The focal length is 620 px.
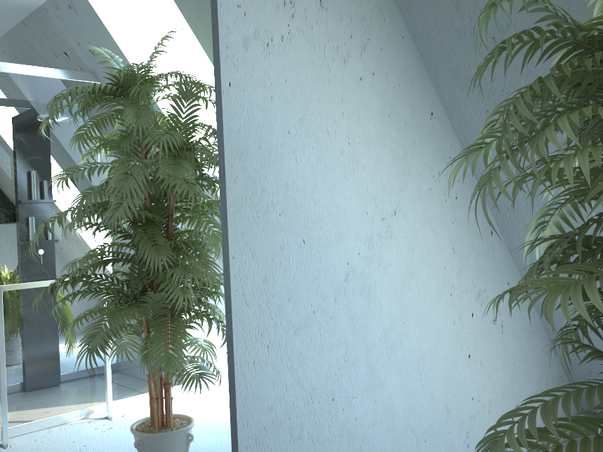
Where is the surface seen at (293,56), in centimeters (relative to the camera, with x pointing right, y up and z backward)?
(-3, 53, -192)

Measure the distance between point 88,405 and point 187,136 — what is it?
72 cm

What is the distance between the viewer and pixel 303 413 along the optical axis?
1.92m

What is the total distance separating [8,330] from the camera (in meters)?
1.35

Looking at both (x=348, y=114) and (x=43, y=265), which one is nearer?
(x=43, y=265)

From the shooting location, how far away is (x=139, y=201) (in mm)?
1574

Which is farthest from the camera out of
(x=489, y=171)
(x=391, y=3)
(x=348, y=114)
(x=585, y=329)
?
(x=391, y=3)

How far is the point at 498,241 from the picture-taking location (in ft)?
8.93

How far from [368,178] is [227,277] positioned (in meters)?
0.67

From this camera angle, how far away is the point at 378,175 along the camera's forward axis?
86.2 inches

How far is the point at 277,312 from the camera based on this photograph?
186cm

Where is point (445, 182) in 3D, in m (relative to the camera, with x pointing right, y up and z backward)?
(0.57, 0.17, -2.46)

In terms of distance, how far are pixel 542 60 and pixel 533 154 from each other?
124 cm

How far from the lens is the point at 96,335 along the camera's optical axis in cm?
149

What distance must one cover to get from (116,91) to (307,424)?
113cm

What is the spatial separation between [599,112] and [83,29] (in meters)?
1.15

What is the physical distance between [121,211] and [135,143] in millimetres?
179

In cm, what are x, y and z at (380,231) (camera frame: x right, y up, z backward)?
(28, -2, -219)

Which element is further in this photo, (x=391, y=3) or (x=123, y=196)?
(x=391, y=3)

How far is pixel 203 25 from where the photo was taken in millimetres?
1719

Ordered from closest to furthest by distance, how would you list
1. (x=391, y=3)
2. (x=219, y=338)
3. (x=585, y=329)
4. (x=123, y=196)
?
(x=585, y=329) → (x=123, y=196) → (x=219, y=338) → (x=391, y=3)

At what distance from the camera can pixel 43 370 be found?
4.61 ft

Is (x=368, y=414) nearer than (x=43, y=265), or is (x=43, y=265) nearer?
(x=43, y=265)
